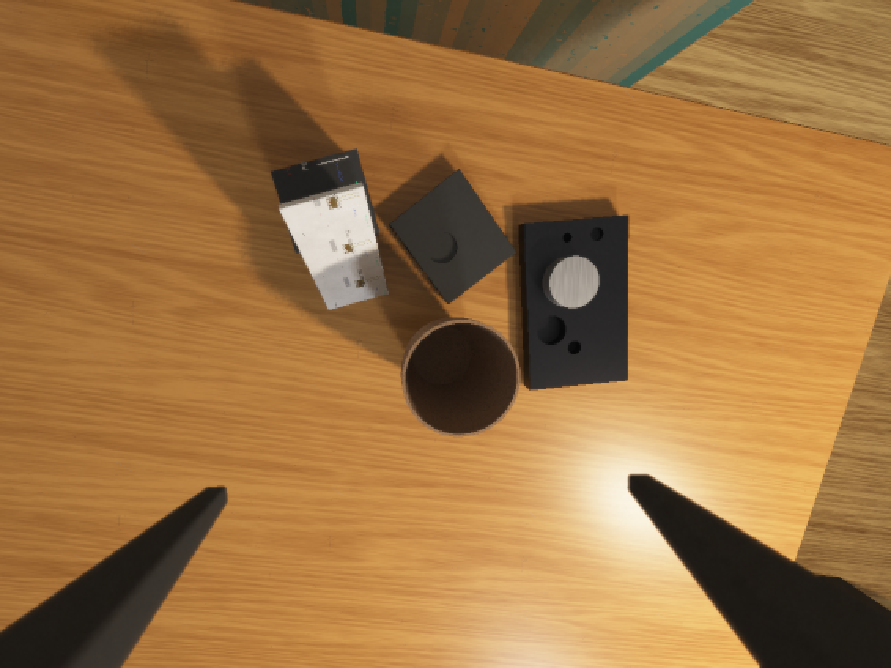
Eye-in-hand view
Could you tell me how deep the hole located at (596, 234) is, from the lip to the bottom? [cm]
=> Approximately 0.8 cm
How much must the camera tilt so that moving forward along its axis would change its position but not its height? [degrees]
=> Approximately 79 deg
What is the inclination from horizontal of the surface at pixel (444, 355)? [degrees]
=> Approximately 0 deg
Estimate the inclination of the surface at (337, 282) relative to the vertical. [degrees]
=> Approximately 32 deg
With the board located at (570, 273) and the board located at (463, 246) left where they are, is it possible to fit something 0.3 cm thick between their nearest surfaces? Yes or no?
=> Yes
